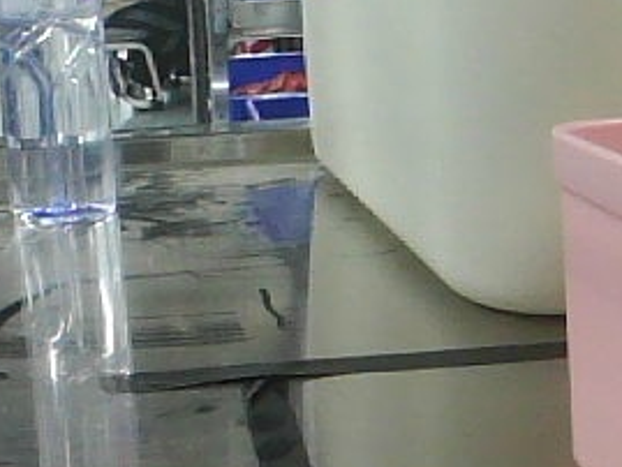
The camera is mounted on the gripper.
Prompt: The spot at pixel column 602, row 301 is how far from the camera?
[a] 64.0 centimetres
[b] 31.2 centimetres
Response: b

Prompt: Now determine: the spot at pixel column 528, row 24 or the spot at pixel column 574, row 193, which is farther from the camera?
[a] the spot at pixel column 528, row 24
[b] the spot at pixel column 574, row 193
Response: a

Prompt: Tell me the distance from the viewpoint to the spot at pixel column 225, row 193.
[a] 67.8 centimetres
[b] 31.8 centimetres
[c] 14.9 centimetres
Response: a

